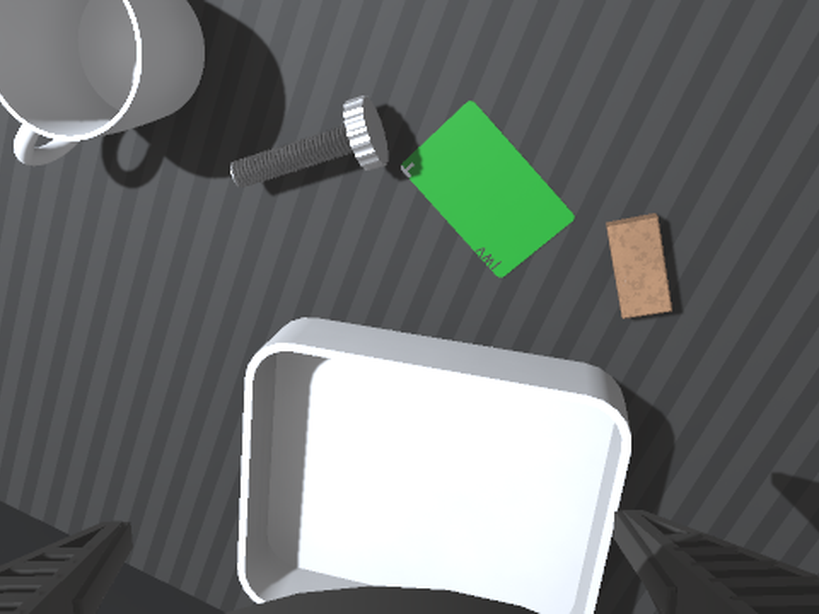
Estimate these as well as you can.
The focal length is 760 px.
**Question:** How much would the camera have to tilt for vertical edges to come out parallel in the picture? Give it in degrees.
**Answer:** 69

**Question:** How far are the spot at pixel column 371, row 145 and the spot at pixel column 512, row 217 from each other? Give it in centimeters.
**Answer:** 9.0

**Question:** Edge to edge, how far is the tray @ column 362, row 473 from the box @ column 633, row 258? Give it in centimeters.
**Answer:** 3.5

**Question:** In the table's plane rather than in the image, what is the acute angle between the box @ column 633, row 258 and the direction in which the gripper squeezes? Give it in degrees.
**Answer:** 77

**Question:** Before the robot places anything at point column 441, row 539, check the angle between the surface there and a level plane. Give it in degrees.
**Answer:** 0

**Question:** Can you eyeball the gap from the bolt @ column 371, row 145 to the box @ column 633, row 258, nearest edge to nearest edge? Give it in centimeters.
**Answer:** 12.1

